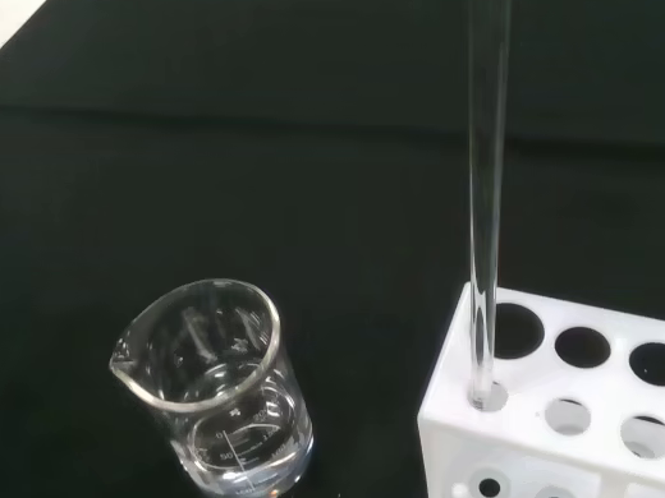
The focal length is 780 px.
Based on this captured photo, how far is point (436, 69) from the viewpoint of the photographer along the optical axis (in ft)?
1.94

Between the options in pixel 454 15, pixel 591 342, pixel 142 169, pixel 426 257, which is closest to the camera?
pixel 591 342

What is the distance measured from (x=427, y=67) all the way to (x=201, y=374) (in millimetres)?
322

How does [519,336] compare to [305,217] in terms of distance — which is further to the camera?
[305,217]

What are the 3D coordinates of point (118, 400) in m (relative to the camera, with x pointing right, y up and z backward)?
(-0.116, -0.082, -0.433)

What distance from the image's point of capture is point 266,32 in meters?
0.66

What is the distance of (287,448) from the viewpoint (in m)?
0.36

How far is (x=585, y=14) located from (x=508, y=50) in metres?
0.08

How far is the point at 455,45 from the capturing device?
0.61 meters

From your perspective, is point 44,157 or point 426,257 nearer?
point 426,257

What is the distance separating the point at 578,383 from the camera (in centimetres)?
30.2

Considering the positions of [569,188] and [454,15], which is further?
[454,15]

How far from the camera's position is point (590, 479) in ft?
0.95

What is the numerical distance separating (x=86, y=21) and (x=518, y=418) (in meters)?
0.58

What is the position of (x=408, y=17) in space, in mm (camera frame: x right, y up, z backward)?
(63, 194, -645)

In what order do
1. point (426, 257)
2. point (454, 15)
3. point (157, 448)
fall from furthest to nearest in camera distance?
point (454, 15)
point (426, 257)
point (157, 448)

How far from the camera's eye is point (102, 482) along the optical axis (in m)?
0.40

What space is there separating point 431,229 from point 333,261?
6.4 centimetres

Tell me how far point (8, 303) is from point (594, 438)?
36.3cm

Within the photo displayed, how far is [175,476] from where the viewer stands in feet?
1.30

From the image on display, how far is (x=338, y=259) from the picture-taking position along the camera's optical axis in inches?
18.77

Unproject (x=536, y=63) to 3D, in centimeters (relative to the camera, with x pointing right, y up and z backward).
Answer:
(15.2, 13.9, -57.7)

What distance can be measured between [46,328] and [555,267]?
0.990 ft
